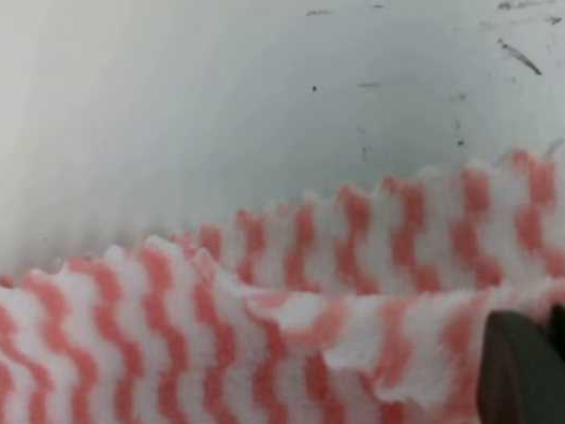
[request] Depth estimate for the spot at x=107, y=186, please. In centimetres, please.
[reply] Looks like 20.7 centimetres.
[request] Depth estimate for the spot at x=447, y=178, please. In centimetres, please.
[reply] Looks like 15.4 centimetres.
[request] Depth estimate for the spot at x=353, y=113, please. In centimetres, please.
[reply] Looks like 18.2 centimetres.
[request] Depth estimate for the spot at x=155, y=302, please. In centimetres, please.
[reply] Looks like 16.8 centimetres.
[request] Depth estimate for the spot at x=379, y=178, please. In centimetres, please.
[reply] Looks like 17.5 centimetres.
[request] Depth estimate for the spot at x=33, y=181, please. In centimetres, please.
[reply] Looks like 21.9 centimetres.
